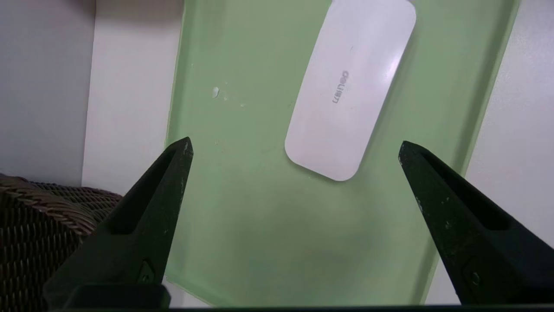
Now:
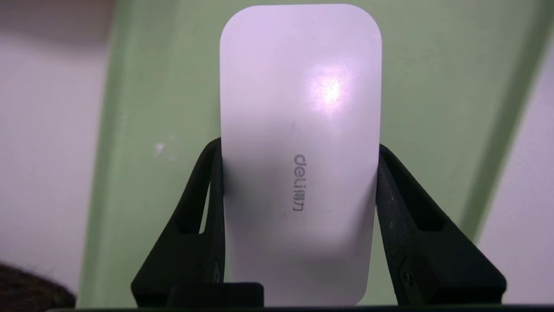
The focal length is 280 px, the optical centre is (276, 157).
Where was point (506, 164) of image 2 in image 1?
[508, 69]
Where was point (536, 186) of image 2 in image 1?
[540, 86]
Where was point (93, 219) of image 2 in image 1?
hidden
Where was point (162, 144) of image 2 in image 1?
[218, 88]
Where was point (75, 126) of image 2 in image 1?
[158, 83]
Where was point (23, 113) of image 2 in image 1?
[125, 78]
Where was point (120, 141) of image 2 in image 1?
[189, 89]
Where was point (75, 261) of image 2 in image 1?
hidden
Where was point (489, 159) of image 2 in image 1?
[490, 66]
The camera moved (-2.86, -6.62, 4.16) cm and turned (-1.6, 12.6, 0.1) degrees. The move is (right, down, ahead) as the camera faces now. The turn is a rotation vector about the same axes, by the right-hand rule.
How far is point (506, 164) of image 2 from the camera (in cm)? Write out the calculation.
Same point in image 1: (508, 69)
Lens distortion: small
With the camera's turn undone = (508, 69) rotated by (1.6, -12.6, -0.1) degrees = (420, 73)
Parallax in y = 73 − 164 = -91 px
Pixels from centre = 73 − 157 = -84 px
Depth = (focal length × move down − pixels from centre × move ahead) ÷ parallax = (280 × (-6.62) − (-84) × 4.16) ÷ (-91) = (-1853.6 − (-349.44)) ÷ (-91) = -1504.16 ÷ (-91) = 16.5 cm
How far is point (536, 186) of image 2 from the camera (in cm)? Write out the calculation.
Same point in image 1: (540, 86)
Lens distortion: small
With the camera's turn undone = (540, 86) rotated by (1.6, -12.6, -0.1) degrees = (443, 89)
Parallax in y = 89 − 186 = -97 px
Pixels from centre = 89 − 157 = -68 px
Depth = (focal length × move down − pixels from centre × move ahead) ÷ parallax = (280 × (-6.62) − (-68) × 4.16) ÷ (-97) = (-1853.6 − (-282.88)) ÷ (-97) = -1570.72 ÷ (-97) = 16.2 cm
